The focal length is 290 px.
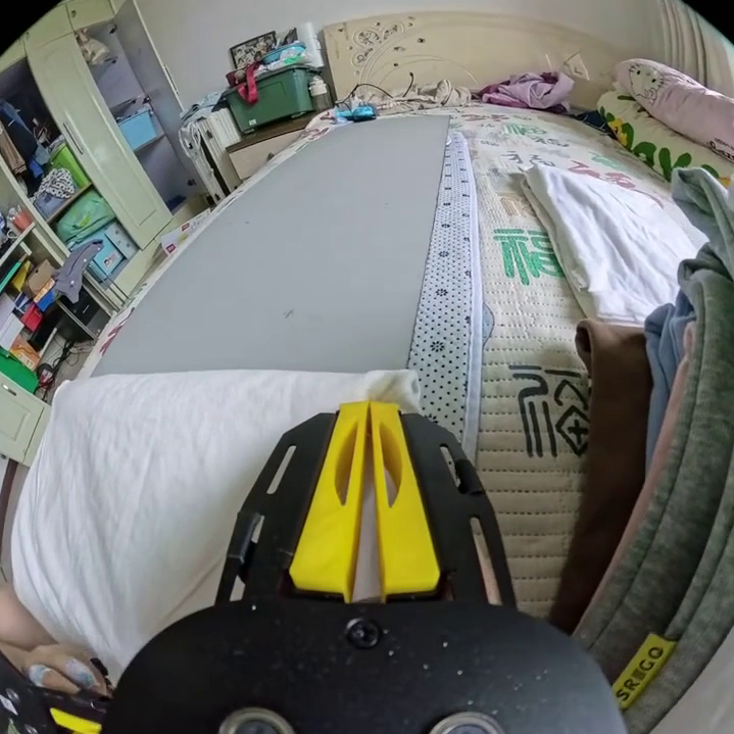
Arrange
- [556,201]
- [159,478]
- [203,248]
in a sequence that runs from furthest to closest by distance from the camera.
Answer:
[203,248]
[556,201]
[159,478]

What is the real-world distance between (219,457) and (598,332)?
1.057 feet

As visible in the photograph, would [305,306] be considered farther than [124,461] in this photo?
Yes

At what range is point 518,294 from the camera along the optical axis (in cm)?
29.3

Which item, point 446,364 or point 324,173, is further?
point 324,173

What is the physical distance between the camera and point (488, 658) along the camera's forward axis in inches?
1.21

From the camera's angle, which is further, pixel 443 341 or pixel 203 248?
pixel 203 248

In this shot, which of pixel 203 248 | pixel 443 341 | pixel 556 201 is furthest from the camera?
pixel 203 248

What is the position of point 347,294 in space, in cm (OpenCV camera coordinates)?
(-2.2, -8.3, 32.5)

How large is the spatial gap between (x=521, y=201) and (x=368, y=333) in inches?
15.39

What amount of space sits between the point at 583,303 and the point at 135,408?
47.9 cm

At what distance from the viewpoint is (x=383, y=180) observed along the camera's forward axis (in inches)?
20.94

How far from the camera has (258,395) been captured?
217 mm

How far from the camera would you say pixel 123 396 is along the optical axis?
0.803 feet

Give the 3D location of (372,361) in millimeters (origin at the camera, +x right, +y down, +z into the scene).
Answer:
(5, -5, 263)

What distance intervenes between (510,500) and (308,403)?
0.547ft

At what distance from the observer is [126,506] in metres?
0.17

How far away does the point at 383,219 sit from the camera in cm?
42.0

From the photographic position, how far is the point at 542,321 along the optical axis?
0.873 feet

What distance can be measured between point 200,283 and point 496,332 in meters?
0.45

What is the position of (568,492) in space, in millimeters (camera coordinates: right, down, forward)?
(155, 90, 173)

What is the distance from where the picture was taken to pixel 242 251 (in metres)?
0.46

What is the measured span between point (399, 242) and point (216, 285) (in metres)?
0.28
